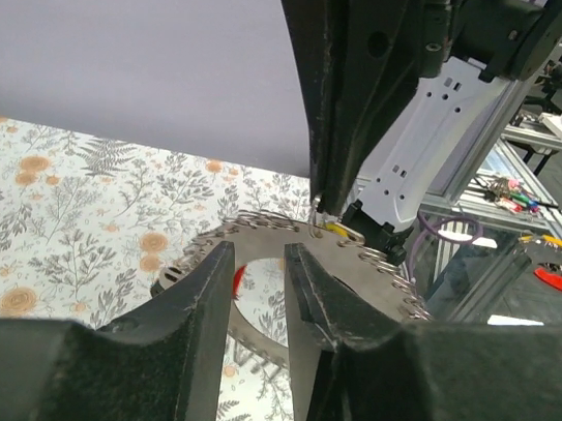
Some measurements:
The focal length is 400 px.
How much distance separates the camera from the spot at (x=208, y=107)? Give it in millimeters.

Approx. 756 mm

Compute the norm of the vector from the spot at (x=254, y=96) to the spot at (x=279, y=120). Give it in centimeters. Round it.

Approx. 7 cm

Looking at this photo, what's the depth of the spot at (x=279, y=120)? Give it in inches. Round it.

Approx. 30 in

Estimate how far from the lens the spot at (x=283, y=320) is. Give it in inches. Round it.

Approx. 21 in

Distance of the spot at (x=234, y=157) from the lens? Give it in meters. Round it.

Approx. 0.82 m

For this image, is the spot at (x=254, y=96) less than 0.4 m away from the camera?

No

